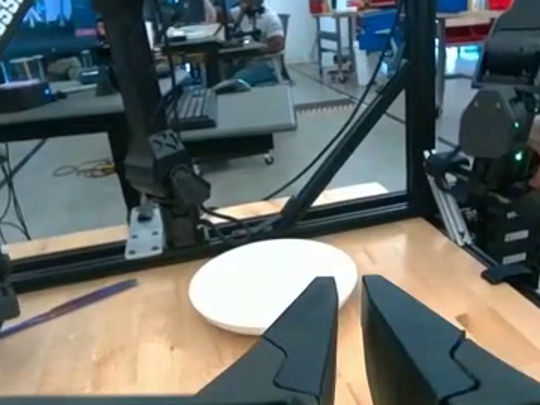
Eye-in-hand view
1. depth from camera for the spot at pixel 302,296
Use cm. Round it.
about 9 cm
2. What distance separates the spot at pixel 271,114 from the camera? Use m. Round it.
about 1.25 m
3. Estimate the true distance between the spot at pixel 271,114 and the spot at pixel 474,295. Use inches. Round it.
about 32 in
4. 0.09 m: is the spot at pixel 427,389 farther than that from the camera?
no
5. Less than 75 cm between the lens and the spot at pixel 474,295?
yes
